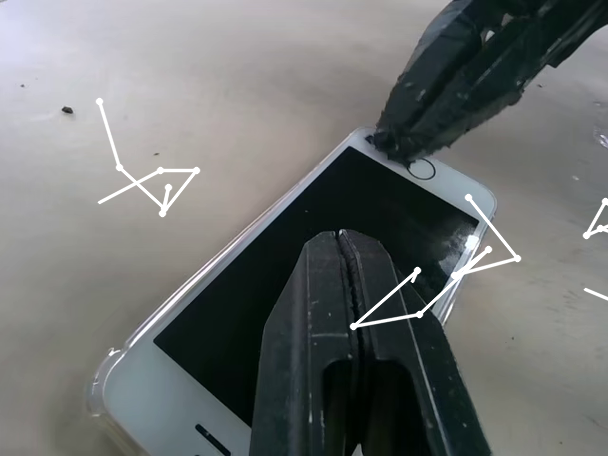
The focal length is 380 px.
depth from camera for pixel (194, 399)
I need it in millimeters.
80mm.
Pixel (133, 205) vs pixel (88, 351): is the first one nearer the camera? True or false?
False.
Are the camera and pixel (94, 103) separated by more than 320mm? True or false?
False.
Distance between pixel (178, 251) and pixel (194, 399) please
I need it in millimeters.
41mm.
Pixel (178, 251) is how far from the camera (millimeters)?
104mm.
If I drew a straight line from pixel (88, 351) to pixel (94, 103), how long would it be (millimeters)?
89mm.
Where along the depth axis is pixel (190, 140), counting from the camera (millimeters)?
129mm.
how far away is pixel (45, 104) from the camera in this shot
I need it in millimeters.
128mm.
